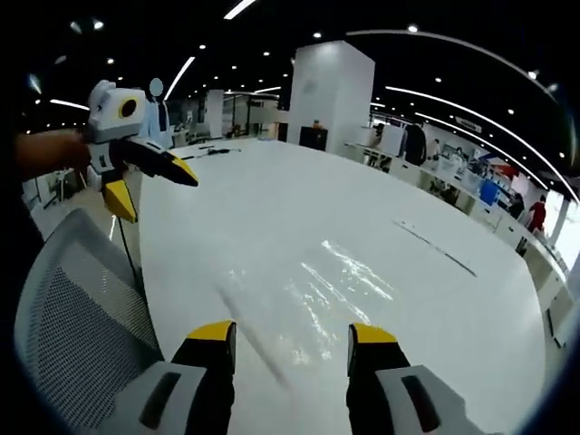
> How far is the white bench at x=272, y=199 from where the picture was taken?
52.1 cm
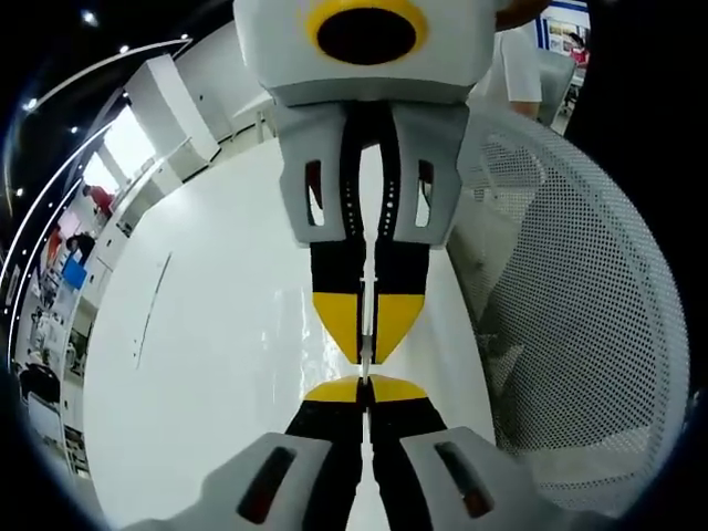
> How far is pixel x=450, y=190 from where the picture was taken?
8.9 cm
